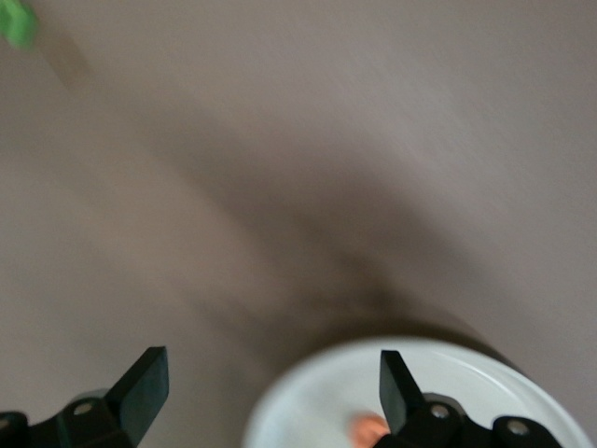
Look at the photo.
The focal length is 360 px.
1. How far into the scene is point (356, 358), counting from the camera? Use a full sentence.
Relative to the camera, point (356, 358) sits at a depth of 8.2 in.
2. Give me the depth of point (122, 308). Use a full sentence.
The estimated depth of point (122, 308) from the camera is 9.9 in.
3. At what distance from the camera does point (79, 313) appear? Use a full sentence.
The range from the camera to point (79, 313) is 10.2 in.
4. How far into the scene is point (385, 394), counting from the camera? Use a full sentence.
Measured from the camera, point (385, 394) is 5.4 in away.
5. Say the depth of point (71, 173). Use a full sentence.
Relative to the camera, point (71, 173) sits at a depth of 9.4 in.
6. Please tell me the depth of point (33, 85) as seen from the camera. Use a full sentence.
From the viewpoint of this photo, point (33, 85) is 9.2 in away.
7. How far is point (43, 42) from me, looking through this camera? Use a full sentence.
Measured from the camera, point (43, 42) is 8.9 in away.
